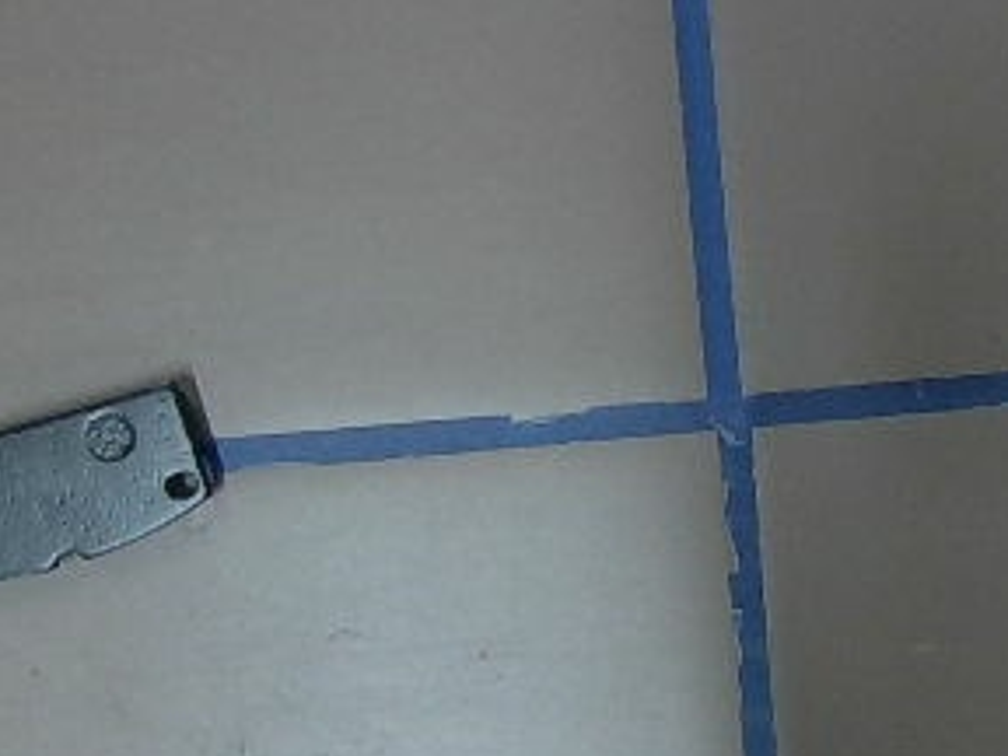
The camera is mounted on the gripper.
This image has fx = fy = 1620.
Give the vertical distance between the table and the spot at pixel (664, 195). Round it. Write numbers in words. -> zero centimetres
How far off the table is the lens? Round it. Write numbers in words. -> forty-seven centimetres
